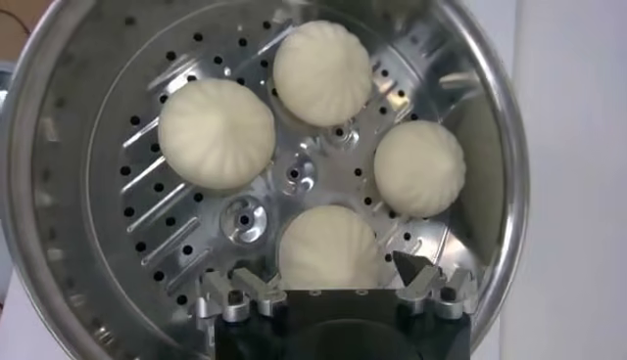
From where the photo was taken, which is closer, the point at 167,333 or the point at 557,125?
the point at 167,333

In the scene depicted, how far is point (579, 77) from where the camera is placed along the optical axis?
1.393 feet

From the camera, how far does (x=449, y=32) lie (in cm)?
23.0

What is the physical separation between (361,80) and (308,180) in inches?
3.32

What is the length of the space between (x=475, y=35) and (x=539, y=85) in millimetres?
339

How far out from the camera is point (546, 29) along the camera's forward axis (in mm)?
477

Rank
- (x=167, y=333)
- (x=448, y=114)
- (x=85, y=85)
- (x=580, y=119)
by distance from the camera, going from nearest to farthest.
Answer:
1. (x=85, y=85)
2. (x=167, y=333)
3. (x=448, y=114)
4. (x=580, y=119)

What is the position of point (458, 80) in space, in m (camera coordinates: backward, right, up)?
(-0.247, 0.110, 0.081)

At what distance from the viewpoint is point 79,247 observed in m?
0.187

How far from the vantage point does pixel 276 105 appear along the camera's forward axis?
25.3cm

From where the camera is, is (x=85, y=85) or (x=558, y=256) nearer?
(x=85, y=85)

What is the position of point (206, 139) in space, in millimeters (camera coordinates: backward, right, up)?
(-193, -66, 28)

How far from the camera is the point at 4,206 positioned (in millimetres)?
142

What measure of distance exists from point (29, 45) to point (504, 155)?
11.16 inches

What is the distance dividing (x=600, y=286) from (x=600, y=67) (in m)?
0.282

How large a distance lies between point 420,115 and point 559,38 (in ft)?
1.146

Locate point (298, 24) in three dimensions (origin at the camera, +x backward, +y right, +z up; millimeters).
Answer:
(-262, -14, 131)

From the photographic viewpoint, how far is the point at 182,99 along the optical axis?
19.7cm

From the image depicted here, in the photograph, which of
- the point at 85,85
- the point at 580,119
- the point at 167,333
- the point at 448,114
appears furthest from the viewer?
the point at 580,119

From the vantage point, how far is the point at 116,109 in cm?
22.1

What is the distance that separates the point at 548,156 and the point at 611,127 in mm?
76

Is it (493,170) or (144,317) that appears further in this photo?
(493,170)

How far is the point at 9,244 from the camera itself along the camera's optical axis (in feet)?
0.460
